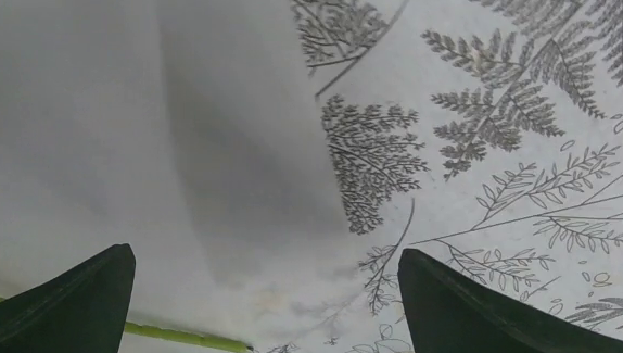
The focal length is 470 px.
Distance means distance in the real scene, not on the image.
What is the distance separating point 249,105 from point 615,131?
0.124m

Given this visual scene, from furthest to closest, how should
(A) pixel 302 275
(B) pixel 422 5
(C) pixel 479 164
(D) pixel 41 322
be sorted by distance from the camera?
(A) pixel 302 275
(C) pixel 479 164
(B) pixel 422 5
(D) pixel 41 322

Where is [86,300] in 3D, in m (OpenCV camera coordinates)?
(-0.053, 0.029, 0.104)

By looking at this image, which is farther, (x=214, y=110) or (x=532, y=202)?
(x=532, y=202)

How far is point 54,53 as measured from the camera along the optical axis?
13.8 centimetres

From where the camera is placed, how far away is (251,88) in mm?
149

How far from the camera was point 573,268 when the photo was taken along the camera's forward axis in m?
0.199

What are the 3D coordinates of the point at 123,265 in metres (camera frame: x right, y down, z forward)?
(-0.055, 0.026, 0.131)

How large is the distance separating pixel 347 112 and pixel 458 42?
39 mm

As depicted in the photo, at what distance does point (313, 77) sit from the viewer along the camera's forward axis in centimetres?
14.8

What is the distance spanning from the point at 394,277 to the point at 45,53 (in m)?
0.154

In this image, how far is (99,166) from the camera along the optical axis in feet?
0.528

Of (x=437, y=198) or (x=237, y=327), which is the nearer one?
(x=437, y=198)

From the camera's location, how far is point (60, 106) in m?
0.148

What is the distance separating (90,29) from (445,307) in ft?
0.411

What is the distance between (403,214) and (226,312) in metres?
0.090

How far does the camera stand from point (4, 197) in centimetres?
16.6

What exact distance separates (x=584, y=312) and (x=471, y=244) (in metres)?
0.071

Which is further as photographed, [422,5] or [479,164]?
[479,164]

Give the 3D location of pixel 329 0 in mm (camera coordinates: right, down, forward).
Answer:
(5, -50, 136)

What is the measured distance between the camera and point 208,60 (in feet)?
0.469

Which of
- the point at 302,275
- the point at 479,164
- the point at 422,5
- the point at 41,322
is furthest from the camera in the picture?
the point at 302,275

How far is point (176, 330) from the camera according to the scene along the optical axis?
21.0cm
